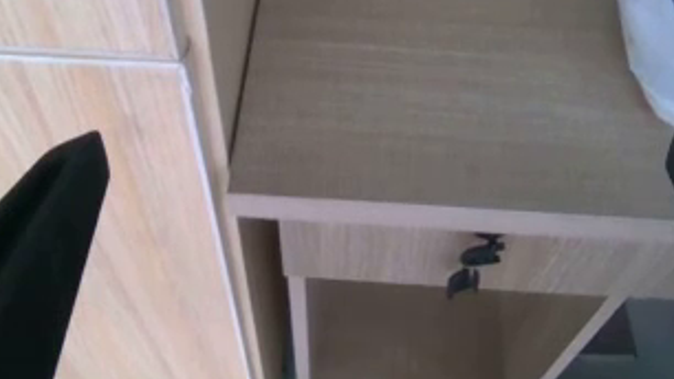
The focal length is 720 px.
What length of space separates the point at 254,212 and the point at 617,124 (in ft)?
0.82

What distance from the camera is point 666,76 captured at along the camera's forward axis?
18.17 inches

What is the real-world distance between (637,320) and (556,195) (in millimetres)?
836

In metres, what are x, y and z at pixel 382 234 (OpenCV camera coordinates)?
(0.032, 0.032, 0.498)

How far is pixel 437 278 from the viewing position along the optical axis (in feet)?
1.79

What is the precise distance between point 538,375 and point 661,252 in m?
0.35

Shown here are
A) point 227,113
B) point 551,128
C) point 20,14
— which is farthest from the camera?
point 551,128

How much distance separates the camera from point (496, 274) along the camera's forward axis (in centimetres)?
55.0

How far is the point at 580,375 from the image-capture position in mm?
1130

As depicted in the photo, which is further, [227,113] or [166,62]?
[227,113]

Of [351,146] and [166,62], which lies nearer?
[166,62]

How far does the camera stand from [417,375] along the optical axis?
1.00 m

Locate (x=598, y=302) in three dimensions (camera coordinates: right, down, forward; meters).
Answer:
(0.233, 0.102, 0.650)

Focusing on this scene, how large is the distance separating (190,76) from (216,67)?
3.0 centimetres

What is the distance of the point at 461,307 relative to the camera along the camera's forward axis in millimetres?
1057

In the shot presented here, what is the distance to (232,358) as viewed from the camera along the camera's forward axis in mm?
716

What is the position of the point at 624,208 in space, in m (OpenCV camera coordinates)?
(0.179, 0.012, 0.453)

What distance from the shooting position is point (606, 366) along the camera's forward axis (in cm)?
113.7

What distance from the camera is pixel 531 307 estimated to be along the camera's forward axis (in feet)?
2.84

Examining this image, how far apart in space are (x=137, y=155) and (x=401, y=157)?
16.4 cm

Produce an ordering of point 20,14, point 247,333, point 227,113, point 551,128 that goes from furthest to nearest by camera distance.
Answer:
point 247,333
point 551,128
point 227,113
point 20,14

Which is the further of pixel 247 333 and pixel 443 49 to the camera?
pixel 247 333

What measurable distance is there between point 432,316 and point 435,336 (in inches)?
1.16
